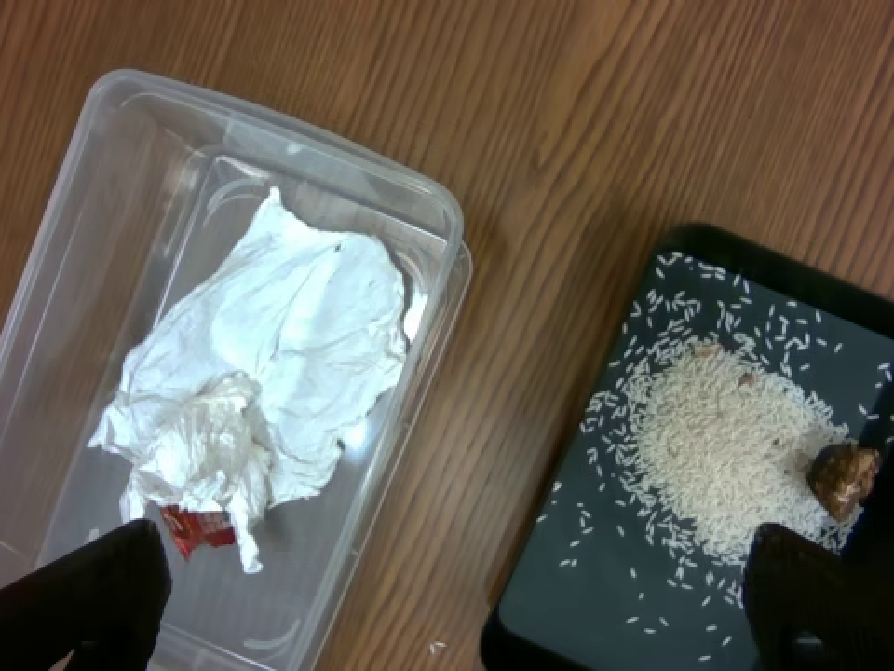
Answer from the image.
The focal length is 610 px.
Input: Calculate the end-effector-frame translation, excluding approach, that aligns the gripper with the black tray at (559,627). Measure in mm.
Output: right: 63 mm / down: 241 mm
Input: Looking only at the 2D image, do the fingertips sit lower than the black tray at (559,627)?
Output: no
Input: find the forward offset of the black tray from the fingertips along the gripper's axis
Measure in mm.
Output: 186 mm
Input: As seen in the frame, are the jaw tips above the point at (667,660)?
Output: yes
